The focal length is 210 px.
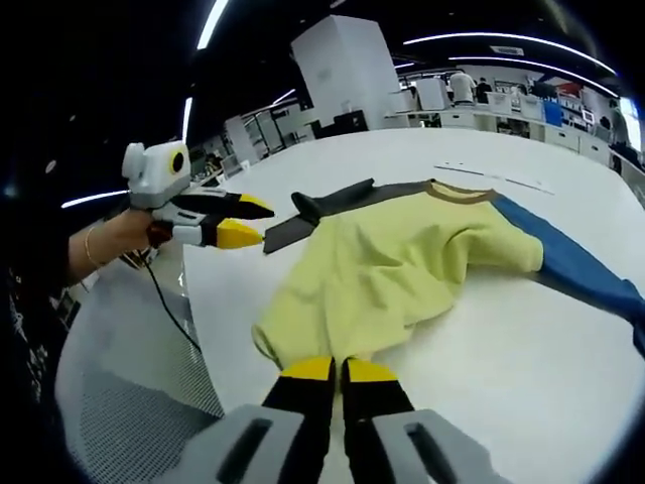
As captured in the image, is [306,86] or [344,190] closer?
[344,190]

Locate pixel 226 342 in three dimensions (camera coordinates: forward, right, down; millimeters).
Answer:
(219, -130, 101)

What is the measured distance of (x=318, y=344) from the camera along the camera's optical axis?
0.17 metres

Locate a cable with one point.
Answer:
(166, 304)

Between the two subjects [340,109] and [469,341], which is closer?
[469,341]

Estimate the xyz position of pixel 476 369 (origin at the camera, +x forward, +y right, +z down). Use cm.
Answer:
(12.0, 10.9, 8.5)

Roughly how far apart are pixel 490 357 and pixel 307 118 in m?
3.77

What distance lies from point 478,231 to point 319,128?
341.6 centimetres

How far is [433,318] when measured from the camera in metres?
0.16

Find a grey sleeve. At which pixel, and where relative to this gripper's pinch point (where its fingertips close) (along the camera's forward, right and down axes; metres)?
(333,201), offset (0.246, -0.013, -0.160)

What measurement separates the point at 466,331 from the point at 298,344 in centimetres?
14.6

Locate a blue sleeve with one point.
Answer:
(574, 267)

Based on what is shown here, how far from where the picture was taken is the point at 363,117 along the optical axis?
225.0cm

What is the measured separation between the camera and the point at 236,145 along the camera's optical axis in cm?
477.7

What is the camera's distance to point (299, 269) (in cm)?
26.6

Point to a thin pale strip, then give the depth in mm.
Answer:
(494,175), 329 mm

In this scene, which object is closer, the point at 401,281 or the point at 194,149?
the point at 401,281

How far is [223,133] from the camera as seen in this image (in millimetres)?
4420

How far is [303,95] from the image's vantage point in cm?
265.8

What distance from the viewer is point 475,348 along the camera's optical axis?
0.13 m

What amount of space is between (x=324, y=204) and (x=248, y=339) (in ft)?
0.84

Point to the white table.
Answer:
[505,383]
